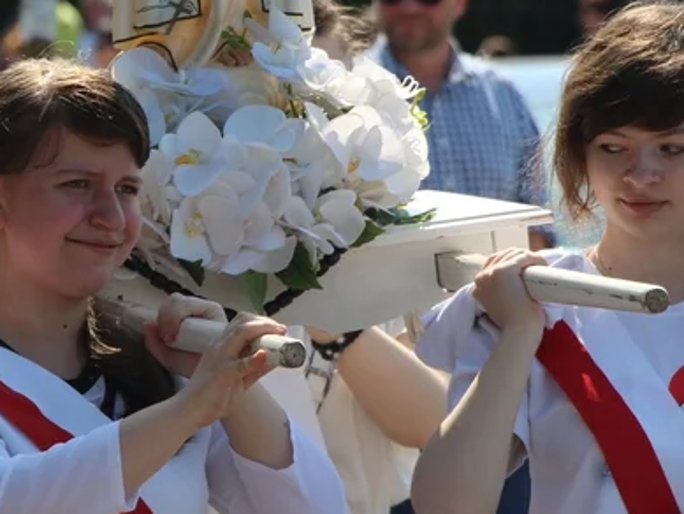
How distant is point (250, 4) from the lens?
20.2 ft

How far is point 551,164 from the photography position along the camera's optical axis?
19.9ft

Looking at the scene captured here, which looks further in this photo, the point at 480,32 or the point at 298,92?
the point at 480,32

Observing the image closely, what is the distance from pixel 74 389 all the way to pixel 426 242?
0.86 m

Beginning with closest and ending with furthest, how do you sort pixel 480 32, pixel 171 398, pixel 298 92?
pixel 171 398
pixel 298 92
pixel 480 32

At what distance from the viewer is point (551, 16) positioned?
46.9 meters

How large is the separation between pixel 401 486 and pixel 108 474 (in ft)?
9.45

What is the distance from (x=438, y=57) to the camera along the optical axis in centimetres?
1168

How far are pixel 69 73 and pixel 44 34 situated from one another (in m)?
20.4

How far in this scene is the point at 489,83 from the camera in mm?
11564

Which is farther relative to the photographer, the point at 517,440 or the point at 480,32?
the point at 480,32

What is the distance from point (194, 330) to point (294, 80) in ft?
2.93

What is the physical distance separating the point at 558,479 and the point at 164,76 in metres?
0.86

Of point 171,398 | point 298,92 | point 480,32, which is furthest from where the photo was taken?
point 480,32

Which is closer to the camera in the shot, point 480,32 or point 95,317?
point 95,317

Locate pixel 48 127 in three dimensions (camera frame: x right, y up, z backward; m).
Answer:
(-0.38, 0.17, -5.27)

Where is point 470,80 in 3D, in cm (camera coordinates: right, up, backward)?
(36, 50, -1154)

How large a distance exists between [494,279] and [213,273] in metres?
0.50

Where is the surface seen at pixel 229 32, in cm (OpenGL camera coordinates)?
(-17, 33, -607)

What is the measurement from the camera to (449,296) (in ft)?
19.8

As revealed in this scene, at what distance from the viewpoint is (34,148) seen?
17.3 ft

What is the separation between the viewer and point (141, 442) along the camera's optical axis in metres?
4.89

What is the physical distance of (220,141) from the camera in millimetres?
5680
